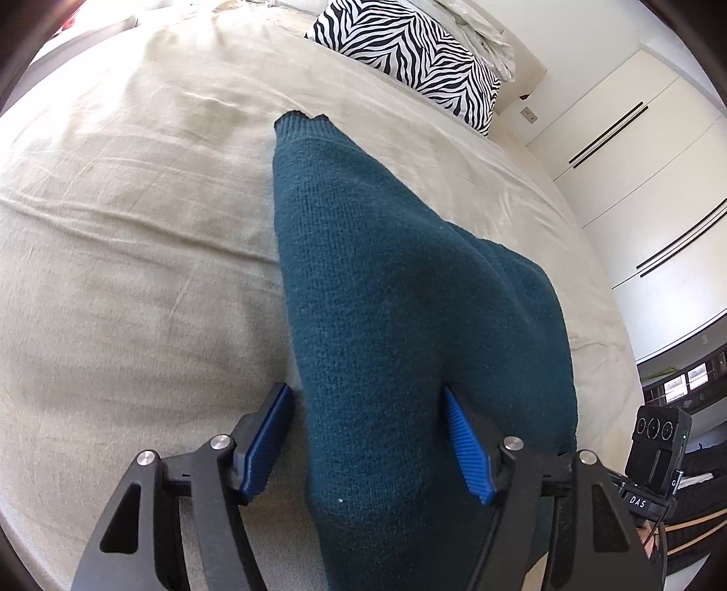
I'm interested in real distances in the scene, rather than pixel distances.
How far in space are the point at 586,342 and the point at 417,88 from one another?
0.700m

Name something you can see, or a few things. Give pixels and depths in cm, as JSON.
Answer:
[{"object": "cream bedsheet", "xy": [136, 204], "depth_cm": 9.6}]

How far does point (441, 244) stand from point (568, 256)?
21.17 inches

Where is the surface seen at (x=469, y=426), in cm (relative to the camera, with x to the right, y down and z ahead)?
(3.4, 3.6, 8.0)

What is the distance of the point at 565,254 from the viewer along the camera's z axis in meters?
0.463

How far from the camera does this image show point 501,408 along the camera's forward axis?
119 millimetres

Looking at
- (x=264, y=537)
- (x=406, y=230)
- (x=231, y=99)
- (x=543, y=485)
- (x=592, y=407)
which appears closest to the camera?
(x=543, y=485)

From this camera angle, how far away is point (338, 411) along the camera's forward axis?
8.1cm

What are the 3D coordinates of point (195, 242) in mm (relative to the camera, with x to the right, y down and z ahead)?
(-76, -32, 109)

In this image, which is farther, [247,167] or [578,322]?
[578,322]

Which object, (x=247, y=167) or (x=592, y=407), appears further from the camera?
(x=592, y=407)

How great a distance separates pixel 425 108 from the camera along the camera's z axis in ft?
1.411

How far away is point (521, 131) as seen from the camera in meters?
1.685

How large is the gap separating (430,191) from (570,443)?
255 millimetres

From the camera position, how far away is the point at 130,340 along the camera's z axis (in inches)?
3.11

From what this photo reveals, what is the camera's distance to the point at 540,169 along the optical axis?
2.894 feet

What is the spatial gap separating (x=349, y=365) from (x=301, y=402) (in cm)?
3.7

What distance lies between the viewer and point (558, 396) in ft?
0.510
